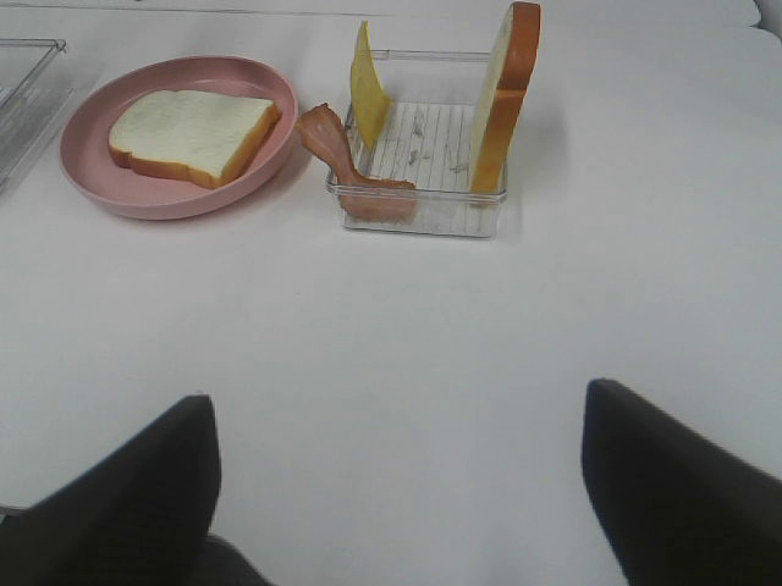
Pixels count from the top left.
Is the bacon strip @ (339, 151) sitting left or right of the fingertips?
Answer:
Left for the bacon strip @ (339, 151).
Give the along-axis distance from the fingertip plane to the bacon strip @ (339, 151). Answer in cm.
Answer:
Approx. 35.2 centimeters.
